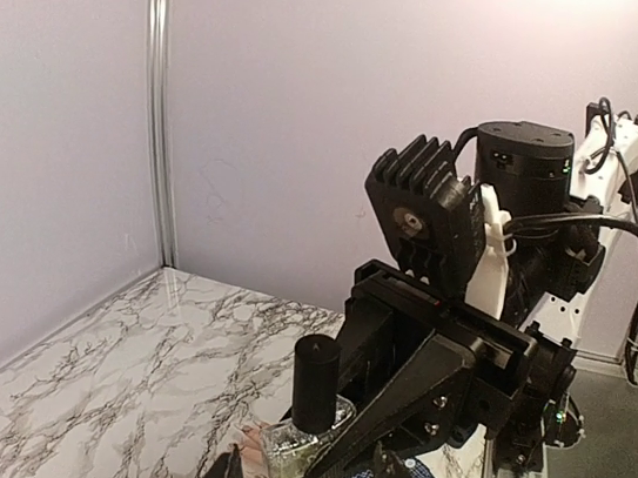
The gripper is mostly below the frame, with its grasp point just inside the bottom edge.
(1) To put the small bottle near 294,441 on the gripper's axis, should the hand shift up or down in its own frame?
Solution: It's down in the gripper's frame.
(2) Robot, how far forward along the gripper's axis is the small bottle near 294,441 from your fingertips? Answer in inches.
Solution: The small bottle near 294,441 is 1.3 in ahead.
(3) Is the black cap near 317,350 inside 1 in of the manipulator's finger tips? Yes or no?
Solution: No.
